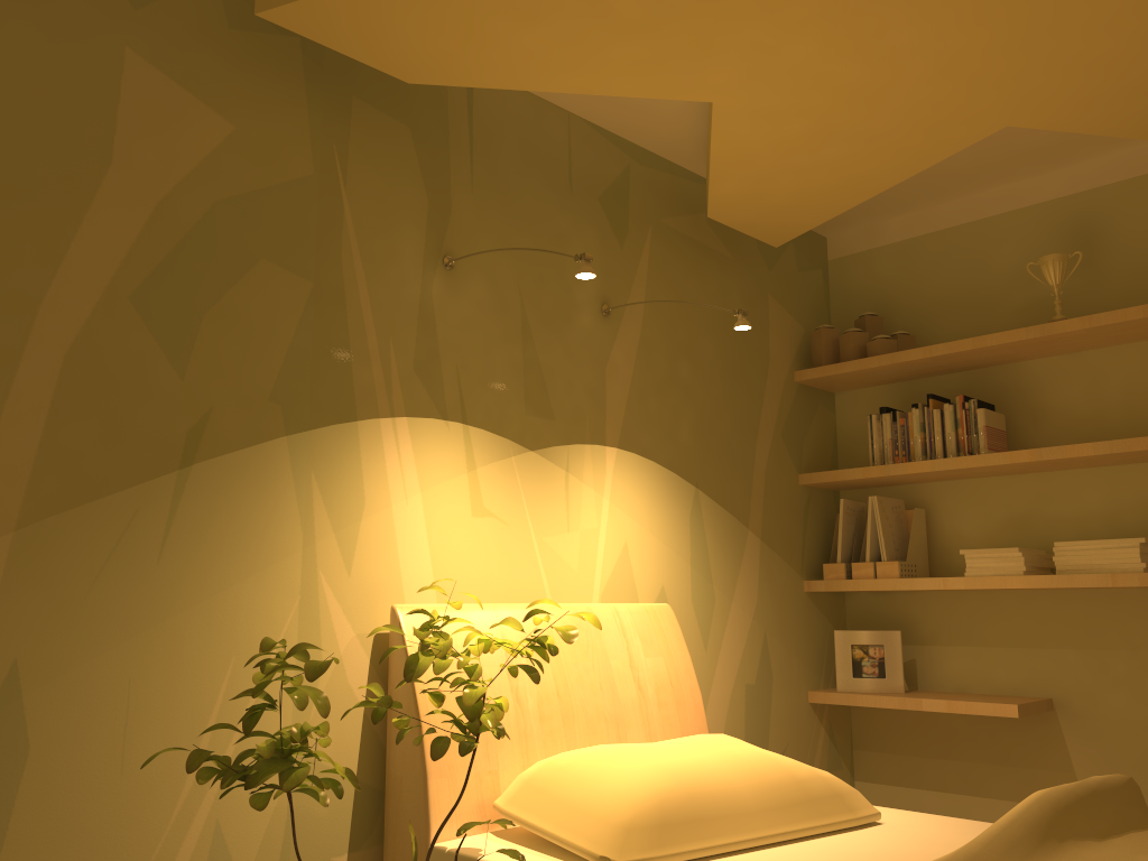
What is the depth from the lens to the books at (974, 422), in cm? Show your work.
Edges: (984, 401), (970, 454)
True span across the view: about 19.0 cm
Span in pixels = sqrt((984 - 970)^2 + (454 - 401)^2) = 55 px
Focal length: about 990 px
Distance = focal length * true span / span in pixels = 990 * 19.0 / 55 = 342.0 cm
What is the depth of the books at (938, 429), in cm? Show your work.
Edges: (935, 394), (943, 457)
True span across the view: about 23.0 cm
Span in pixels = sqrt((943 - 935)^2 + (457 - 394)^2) = 64 px
Distance = focal length * true span / span in pixels = 990 * 23.0 / 64 = 355.8 cm
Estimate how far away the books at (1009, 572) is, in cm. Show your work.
Edges: (965, 572), (1054, 572)
True span across the view: about 29.9 cm
Span in pixels = 1054 - 965 = 89 px
Distance = focal length * true span / span in pixels = 990 * 29.9 / 89 = 332.6 cm
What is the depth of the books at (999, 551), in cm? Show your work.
Edges: (960, 552), (1049, 552)
True span across the view: about 29.8 cm
Span in pixels = 1049 - 960 = 89 px
Distance = focal length * true span / span in pixels = 990 * 29.8 / 89 = 331.5 cm
